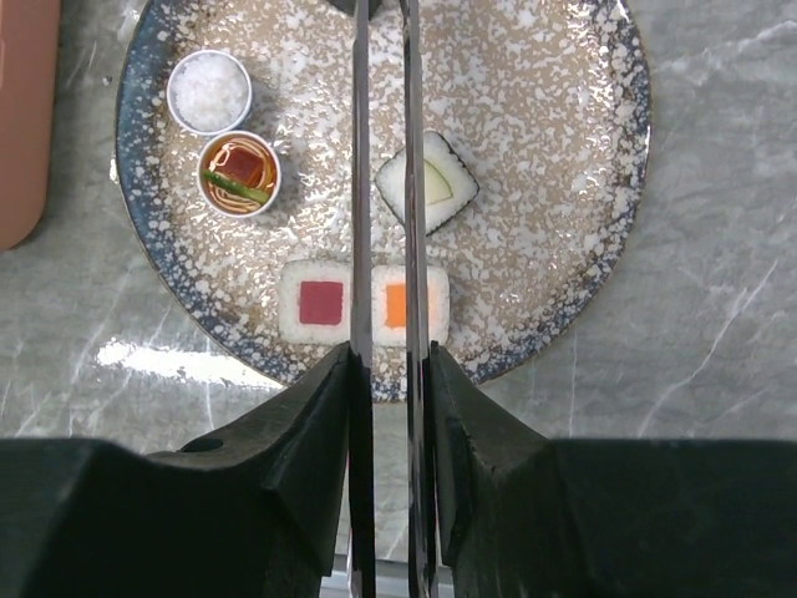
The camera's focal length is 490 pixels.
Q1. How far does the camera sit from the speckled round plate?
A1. Roughly 10.0 inches.

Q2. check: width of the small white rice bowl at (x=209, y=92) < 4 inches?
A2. Yes.

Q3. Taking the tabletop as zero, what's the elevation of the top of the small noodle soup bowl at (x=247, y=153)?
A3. Roughly 1.3 inches.

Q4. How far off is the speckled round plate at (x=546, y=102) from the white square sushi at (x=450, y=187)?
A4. Roughly 2.9 inches.

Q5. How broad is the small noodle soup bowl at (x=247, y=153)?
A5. Roughly 1.7 inches.

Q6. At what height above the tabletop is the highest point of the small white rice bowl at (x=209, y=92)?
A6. Roughly 1.4 inches.

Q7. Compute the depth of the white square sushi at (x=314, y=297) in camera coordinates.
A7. Roughly 9.4 inches.

